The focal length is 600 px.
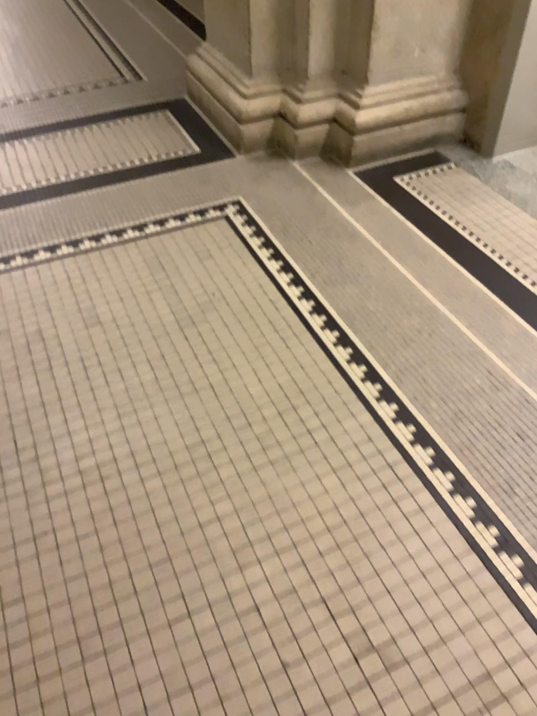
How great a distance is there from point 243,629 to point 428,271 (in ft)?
4.37

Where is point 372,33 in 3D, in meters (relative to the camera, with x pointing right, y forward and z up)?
(0.40, 2.28, 1.20)

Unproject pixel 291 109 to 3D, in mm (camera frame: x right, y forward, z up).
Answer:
(101, 2555, 1028)

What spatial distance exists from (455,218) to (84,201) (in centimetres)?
148

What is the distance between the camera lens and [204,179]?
2.55 m

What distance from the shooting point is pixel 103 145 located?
2809 millimetres

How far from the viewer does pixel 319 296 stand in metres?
1.96

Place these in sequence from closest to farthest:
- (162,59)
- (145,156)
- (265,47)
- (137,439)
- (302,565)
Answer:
(302,565) → (137,439) → (265,47) → (145,156) → (162,59)

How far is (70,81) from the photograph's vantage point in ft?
11.2

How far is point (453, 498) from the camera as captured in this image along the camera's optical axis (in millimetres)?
1415

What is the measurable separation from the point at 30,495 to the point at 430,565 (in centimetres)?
95

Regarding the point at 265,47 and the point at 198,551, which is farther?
the point at 265,47

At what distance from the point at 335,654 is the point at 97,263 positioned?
1.51m

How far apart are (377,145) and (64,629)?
6.93 ft

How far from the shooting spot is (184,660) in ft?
3.84

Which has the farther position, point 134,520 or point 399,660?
point 134,520

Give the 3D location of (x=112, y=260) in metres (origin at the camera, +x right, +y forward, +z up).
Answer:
(-0.56, 2.14, 0.32)

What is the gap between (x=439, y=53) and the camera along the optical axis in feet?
8.00

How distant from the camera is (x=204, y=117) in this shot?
298 centimetres

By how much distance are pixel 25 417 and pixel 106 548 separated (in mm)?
487

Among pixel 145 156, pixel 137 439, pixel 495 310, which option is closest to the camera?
pixel 137 439

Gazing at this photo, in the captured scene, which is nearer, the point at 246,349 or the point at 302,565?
the point at 302,565

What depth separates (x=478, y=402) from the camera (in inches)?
64.1
